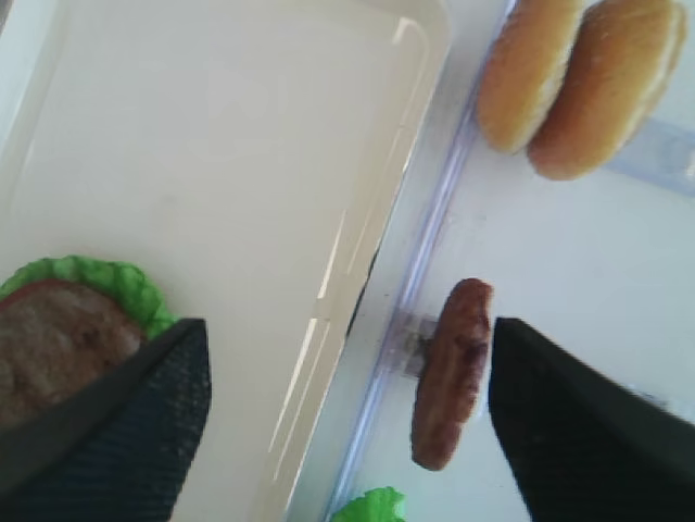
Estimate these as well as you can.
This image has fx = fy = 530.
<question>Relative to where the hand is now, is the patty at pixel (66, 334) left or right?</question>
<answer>Left.</answer>
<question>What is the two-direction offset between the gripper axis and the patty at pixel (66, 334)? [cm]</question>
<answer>15.0 centimetres left, 8.2 centimetres down.</answer>
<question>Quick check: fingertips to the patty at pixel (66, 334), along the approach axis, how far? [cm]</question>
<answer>Around 14.4 centimetres.</answer>
